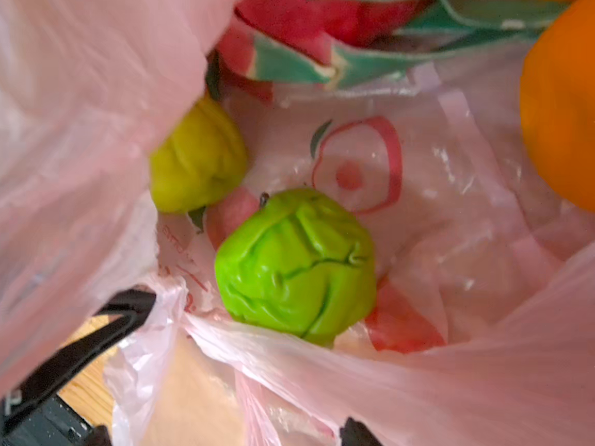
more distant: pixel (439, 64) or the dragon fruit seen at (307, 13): Pixel (439, 64)
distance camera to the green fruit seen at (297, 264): 13 cm
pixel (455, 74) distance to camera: 19 cm
